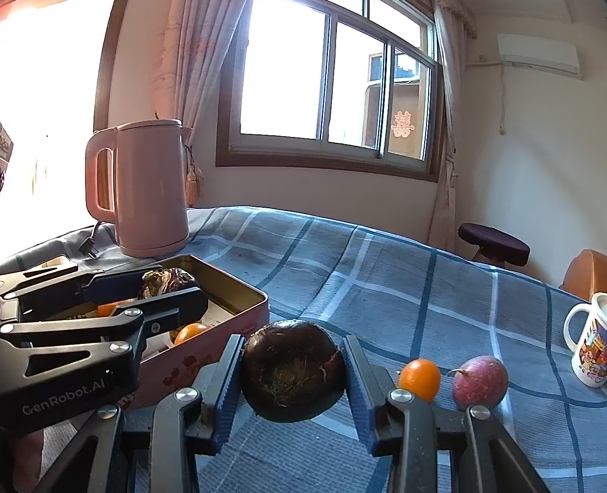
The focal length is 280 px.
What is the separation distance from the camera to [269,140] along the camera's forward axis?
1.30 meters

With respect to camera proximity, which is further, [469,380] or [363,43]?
[363,43]

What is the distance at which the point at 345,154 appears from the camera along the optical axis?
1611 mm

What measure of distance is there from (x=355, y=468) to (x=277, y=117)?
1.46 metres

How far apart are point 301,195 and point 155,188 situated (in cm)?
108.6

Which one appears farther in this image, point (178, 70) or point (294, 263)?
point (178, 70)

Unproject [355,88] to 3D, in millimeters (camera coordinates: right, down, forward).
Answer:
(338, -1015, 1534)

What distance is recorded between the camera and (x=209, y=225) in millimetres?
502

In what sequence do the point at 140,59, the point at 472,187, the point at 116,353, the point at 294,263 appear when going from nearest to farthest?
the point at 116,353 → the point at 294,263 → the point at 140,59 → the point at 472,187

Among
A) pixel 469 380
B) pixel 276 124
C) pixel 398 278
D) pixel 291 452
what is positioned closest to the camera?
pixel 291 452

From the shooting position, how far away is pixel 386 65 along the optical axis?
1.55 meters

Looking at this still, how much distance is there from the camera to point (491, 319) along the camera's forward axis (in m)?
0.29

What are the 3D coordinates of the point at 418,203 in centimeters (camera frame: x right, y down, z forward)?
(93.1, -36.0, 207.7)

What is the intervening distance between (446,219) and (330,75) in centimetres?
151.9

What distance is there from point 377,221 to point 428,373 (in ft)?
5.75

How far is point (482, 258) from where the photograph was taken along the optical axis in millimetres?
1707

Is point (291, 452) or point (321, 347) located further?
point (291, 452)

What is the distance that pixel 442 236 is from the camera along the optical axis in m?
2.19

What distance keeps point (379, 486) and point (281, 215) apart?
0.43m

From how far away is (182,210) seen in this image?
0.45 m

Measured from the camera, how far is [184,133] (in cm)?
42.2

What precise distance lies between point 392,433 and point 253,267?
348 millimetres

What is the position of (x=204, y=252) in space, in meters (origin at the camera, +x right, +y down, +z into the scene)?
(-0.161, 0.008, 0.425)
